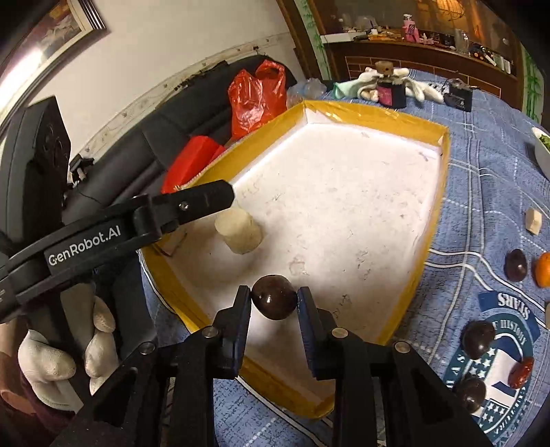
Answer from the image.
The 3D distance between the dark round fruit at (275, 304) and the spot at pixel (244, 100) comes to 87.7 cm.
The 3D distance between the spot at pixel (352, 205) and the spot at pixel (327, 73) comes to 162.7 cm.
The 3D distance between the spot at pixel (239, 407) and the spot at pixel (376, 111) comes to 35.3 cm.
The 3D distance between the spot at pixel (347, 345) and the spot at pixel (343, 228) comes to 12.5 cm.
From where the picture was taken, the spot at pixel (244, 100) is about 73.6 cm away.
